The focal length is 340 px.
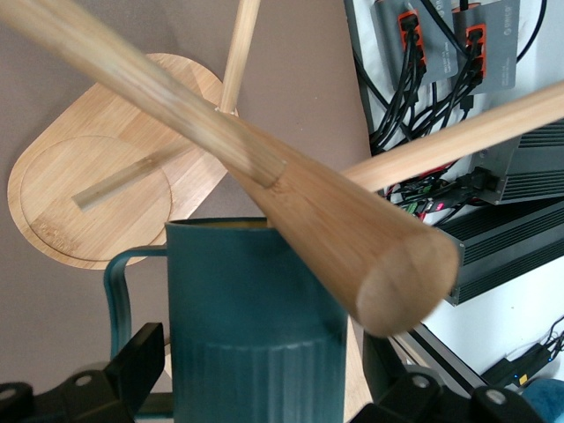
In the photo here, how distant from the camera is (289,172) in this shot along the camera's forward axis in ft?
0.321

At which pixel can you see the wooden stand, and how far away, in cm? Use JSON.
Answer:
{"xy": [87, 203], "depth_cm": 17.3}

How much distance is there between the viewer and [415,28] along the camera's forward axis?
329mm

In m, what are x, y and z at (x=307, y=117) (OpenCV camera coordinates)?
(0.023, -0.103, 0.359)

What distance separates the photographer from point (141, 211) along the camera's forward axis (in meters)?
0.323

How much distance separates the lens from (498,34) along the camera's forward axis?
0.360 meters

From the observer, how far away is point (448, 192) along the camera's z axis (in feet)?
1.460

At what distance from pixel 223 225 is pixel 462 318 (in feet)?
2.106

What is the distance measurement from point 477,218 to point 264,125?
358 mm

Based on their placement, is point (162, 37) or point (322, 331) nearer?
point (322, 331)

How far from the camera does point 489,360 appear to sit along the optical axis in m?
0.753

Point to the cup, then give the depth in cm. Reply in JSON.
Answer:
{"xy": [256, 326], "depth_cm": 10.9}

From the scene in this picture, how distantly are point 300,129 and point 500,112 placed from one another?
278 millimetres

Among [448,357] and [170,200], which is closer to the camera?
[170,200]

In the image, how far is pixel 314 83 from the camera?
0.347 m

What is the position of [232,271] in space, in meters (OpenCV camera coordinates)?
(-0.017, 0.018, 0.108)

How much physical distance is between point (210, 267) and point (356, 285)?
0.199ft

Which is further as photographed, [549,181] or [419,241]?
[549,181]

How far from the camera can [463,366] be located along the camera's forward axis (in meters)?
0.425
